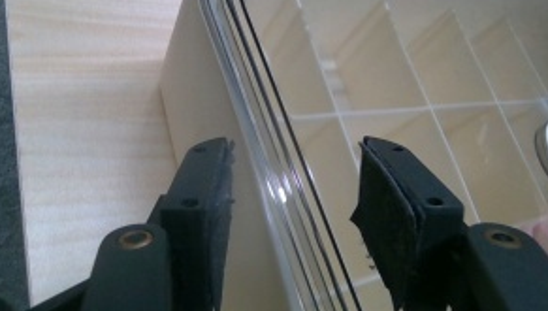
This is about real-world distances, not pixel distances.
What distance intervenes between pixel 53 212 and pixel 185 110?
0.206 ft

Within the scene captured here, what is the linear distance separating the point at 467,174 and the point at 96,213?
0.670ft

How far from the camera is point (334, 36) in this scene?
0.230m

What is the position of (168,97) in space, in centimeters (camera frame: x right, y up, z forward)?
(-4.6, 2.5, 17.5)

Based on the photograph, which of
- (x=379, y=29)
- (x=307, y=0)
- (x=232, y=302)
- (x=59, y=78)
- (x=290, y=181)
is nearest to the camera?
(x=290, y=181)

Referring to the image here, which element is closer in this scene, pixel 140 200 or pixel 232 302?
pixel 232 302

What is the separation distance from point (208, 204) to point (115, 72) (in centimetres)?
13.3

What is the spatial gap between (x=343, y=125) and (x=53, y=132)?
0.117 m

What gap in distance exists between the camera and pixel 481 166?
239mm

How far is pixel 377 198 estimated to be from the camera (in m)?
0.090

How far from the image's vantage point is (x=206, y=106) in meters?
0.127

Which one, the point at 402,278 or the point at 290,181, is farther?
the point at 290,181

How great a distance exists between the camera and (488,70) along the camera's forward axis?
283 mm

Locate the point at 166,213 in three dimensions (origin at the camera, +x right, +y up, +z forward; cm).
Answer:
(-1.9, -1.0, 7.1)

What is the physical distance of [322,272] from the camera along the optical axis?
0.087m

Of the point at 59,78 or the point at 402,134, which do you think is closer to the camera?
the point at 59,78

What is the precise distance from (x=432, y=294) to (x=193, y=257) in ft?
0.150

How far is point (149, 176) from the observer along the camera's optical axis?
0.568ft

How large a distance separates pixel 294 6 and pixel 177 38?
0.058 m

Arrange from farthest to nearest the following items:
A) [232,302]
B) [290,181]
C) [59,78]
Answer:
[59,78], [232,302], [290,181]

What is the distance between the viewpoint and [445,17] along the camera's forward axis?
0.808ft

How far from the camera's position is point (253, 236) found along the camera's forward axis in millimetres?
93

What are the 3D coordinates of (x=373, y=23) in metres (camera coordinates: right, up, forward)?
(0.053, 0.071, 0.220)
